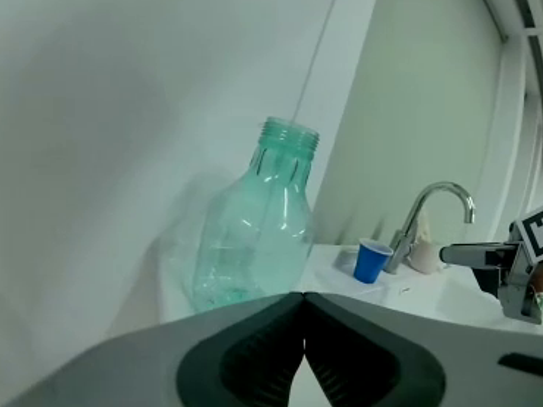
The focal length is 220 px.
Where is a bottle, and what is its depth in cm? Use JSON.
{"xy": [257, 243], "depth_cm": 20.9}
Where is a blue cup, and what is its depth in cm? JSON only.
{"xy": [374, 256], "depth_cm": 41.6}
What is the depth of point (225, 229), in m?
0.204
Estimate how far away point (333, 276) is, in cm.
41.7
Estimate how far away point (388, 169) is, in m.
0.731
